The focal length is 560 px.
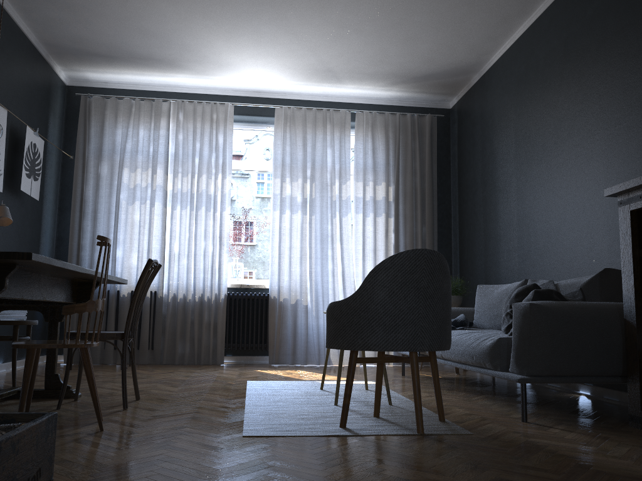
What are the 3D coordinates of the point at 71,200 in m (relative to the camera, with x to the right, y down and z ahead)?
(-2.63, -0.52, 5.86)

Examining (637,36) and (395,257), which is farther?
(637,36)

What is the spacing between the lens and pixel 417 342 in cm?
246

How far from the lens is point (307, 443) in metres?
2.22

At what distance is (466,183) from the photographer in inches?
234

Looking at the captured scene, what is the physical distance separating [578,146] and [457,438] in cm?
250

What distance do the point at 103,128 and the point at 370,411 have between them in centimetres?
441

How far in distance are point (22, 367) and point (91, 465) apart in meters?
3.68

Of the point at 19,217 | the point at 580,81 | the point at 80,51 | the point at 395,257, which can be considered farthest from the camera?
the point at 80,51

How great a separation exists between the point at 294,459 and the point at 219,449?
315mm

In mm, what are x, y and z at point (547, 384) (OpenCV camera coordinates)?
(1706, 1021, 4185)

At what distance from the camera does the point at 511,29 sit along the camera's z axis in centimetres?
481

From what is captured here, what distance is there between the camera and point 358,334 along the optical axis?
8.14 feet

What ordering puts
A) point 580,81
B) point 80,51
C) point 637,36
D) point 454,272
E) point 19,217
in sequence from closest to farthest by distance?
point 637,36
point 580,81
point 19,217
point 80,51
point 454,272

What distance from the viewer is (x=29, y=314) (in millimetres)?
5178

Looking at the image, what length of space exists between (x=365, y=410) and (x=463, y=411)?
539 mm

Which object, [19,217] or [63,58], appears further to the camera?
[63,58]

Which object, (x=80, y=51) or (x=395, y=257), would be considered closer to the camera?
(x=395, y=257)

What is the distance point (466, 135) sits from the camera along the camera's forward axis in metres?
6.00

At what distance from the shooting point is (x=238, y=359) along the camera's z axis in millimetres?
5863

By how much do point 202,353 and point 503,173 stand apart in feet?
11.1

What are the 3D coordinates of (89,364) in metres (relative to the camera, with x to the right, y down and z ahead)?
(-1.00, 0.50, 2.41)

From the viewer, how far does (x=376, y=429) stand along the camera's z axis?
98.2 inches
